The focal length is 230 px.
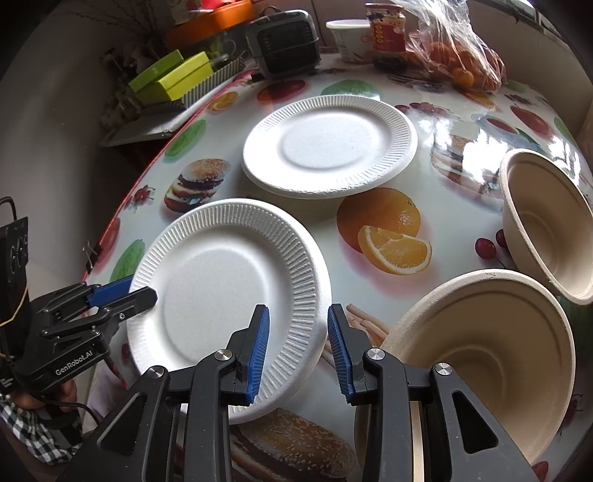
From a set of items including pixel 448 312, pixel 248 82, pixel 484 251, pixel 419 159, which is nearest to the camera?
pixel 448 312

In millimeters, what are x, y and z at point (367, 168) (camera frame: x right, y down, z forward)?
(59, -70, 175)

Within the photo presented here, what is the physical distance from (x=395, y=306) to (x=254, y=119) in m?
0.29

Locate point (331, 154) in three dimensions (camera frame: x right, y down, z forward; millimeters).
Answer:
(33, -90, 197)

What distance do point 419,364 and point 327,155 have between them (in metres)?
0.18

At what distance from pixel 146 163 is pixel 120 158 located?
0.16m

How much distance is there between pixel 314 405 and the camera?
119mm

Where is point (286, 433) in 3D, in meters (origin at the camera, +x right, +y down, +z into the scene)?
(-0.006, 0.118, 0.114)

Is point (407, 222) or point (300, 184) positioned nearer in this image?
point (407, 222)

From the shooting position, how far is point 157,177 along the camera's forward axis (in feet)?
0.94

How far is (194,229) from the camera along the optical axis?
0.604ft

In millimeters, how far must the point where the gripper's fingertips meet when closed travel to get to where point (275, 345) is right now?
26

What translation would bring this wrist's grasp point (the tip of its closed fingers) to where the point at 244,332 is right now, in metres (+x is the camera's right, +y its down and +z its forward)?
(-0.024, -0.001, -0.035)

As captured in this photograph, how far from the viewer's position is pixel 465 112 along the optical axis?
0.20 metres

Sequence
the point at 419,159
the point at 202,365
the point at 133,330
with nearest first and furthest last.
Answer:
the point at 202,365, the point at 133,330, the point at 419,159

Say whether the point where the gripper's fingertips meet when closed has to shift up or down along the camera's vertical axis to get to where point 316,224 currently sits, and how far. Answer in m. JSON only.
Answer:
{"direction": "up", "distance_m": 0.057}

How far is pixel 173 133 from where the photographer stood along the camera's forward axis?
0.41 m

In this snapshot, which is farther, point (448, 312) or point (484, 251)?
point (484, 251)

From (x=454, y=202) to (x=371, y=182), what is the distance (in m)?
0.07

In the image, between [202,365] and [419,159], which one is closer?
[202,365]

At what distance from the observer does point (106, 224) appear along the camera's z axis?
2.727 ft

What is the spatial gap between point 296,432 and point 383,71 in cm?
48.3

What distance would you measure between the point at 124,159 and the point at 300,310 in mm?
1176

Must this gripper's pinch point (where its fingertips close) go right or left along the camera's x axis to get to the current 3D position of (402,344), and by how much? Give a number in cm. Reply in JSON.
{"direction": "right", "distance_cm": 4.7}

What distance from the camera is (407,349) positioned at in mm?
93

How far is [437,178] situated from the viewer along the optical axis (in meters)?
0.17

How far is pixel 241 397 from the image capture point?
6.2cm
